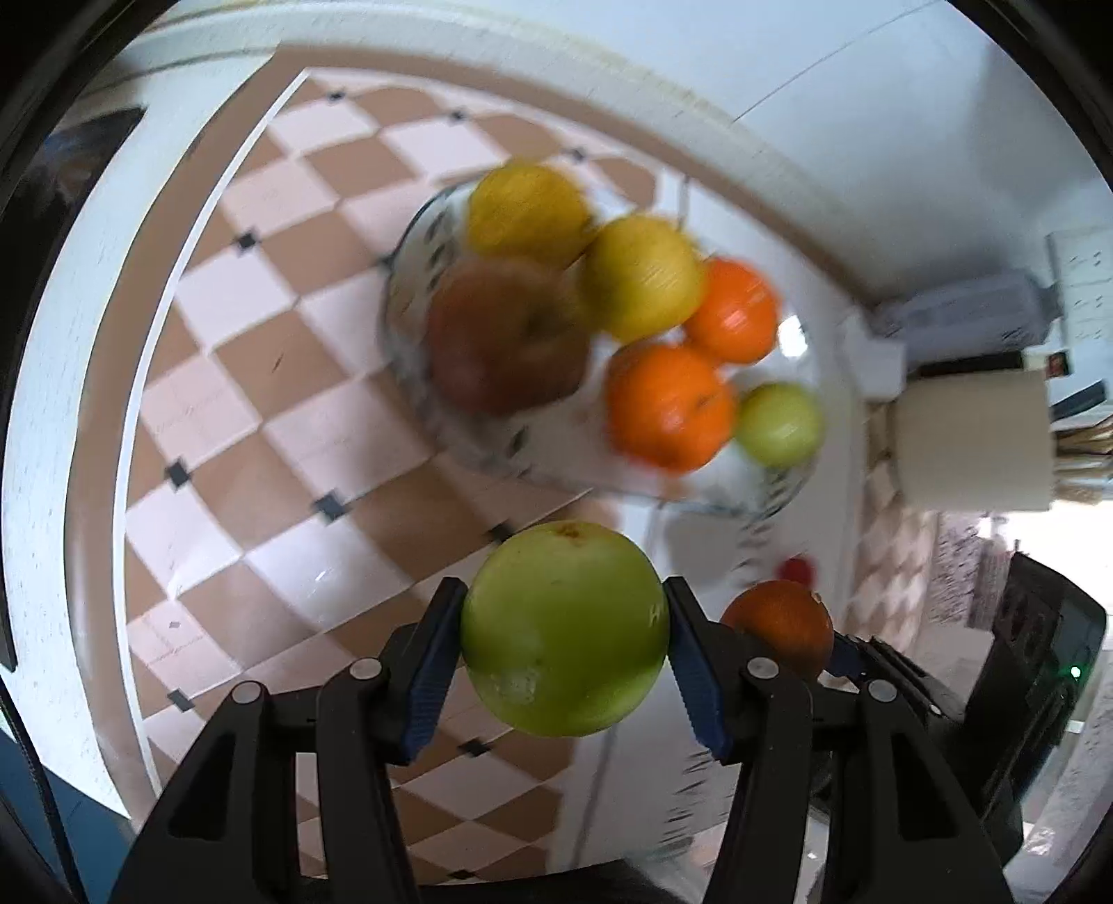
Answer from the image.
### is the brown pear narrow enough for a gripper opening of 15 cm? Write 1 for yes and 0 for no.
1

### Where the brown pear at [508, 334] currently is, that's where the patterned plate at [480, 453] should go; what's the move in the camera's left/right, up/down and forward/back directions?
1.5 cm right, then 3.9 cm up, then 3.5 cm back

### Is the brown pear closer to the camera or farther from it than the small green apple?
Closer

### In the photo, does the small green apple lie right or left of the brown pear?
Right

